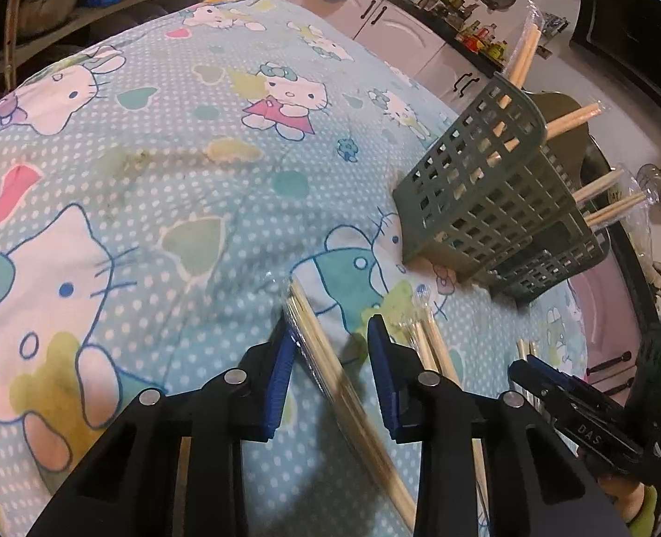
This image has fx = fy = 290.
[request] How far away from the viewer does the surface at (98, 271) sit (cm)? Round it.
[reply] Around 8 cm.
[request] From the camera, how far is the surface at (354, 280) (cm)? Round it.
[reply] About 15 cm.
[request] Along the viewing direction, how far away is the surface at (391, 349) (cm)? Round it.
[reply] Close to 9 cm.
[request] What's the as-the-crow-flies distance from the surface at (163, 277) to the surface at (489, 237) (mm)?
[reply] That's roughly 183 mm.
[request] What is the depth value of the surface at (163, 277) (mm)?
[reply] Its depth is about 96 mm.
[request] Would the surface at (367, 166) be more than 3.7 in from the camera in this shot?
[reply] Yes
